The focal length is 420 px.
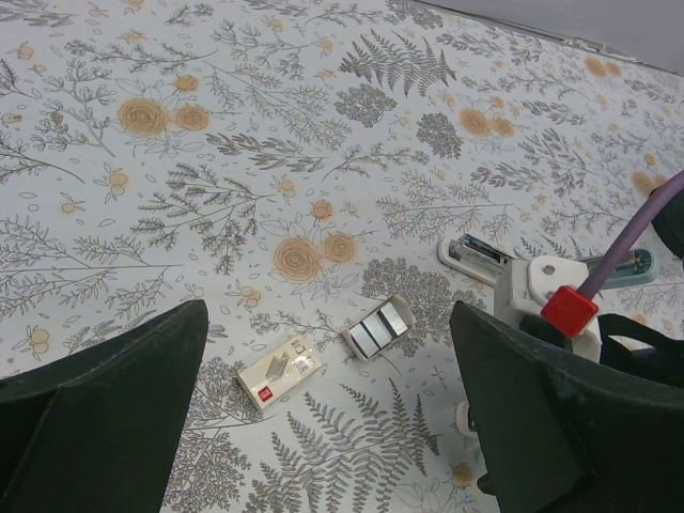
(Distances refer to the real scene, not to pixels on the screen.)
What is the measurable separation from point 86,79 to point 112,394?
0.37 meters

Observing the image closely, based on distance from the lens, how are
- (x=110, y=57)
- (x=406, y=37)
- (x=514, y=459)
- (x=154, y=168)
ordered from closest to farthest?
(x=514, y=459) → (x=154, y=168) → (x=110, y=57) → (x=406, y=37)

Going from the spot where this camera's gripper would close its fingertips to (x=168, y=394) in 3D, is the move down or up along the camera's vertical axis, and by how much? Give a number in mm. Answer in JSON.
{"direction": "down", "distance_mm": 19}

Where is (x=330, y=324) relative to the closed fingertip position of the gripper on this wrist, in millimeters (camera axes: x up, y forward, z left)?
(-35, 196, 1)

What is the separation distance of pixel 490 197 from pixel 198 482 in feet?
1.25

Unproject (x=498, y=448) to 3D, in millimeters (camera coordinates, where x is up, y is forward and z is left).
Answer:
(-49, 108, -43)

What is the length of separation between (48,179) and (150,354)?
0.944ft

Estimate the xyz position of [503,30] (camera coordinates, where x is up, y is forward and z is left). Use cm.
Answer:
(32.2, 58.2, -23.9)

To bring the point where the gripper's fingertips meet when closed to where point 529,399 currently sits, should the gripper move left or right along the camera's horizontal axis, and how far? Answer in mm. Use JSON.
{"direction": "right", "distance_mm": 45}

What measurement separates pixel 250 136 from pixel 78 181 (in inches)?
5.81

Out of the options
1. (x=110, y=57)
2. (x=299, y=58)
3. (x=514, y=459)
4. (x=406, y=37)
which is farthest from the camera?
(x=406, y=37)

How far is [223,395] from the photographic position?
30.1cm

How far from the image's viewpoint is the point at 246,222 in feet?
1.17

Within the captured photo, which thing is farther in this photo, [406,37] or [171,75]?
[406,37]

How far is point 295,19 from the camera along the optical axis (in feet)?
1.51

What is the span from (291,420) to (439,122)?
13.94 inches

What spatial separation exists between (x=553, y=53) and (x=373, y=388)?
55.8 cm

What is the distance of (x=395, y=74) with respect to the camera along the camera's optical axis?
47.9 cm

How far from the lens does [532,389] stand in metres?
0.09

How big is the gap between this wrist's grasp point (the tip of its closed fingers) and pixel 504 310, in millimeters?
119

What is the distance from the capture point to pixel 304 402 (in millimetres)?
316

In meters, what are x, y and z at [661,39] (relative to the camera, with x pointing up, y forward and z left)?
(0.358, 0.672, -0.530)

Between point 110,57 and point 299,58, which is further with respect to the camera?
point 299,58

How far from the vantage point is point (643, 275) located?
328mm

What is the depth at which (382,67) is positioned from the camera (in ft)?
1.56

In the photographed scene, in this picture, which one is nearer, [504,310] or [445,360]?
[504,310]

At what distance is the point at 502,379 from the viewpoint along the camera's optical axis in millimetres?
106
